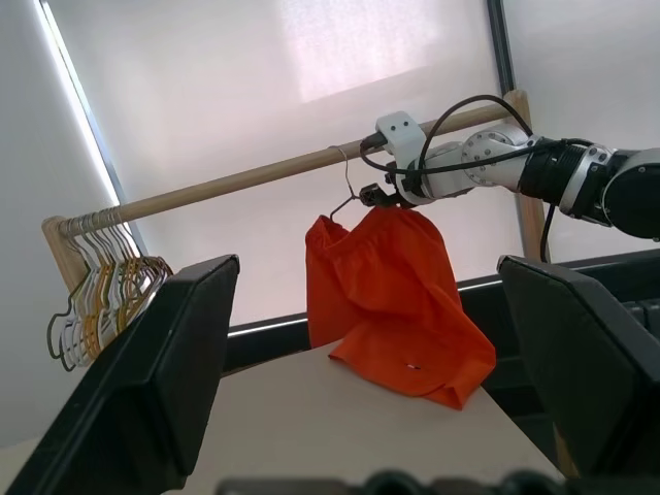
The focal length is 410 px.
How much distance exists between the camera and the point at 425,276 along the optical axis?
567 mm

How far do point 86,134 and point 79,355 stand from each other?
94.7 cm

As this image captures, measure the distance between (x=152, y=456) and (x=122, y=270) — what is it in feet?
2.19

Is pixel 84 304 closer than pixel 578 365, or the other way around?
pixel 578 365

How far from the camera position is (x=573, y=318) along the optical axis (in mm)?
75

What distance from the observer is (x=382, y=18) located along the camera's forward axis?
1.11m

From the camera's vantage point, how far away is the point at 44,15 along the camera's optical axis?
3.665 feet

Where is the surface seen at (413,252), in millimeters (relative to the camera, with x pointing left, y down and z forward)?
(-118, 5, 578)

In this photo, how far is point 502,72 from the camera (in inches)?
42.43

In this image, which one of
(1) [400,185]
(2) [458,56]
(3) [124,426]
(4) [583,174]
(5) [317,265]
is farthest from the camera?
(2) [458,56]

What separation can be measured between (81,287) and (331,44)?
0.91m

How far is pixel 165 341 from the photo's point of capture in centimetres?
6.7

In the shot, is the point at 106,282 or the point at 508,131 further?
the point at 106,282

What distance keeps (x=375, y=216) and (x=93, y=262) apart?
18.46 inches

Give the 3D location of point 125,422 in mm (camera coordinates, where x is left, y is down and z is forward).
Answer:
(32, 28, 63)

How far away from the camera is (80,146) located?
1.20 meters

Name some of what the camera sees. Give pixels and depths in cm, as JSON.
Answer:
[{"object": "wooden rail", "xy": [258, 175], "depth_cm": 66.6}]

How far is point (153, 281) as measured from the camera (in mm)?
745
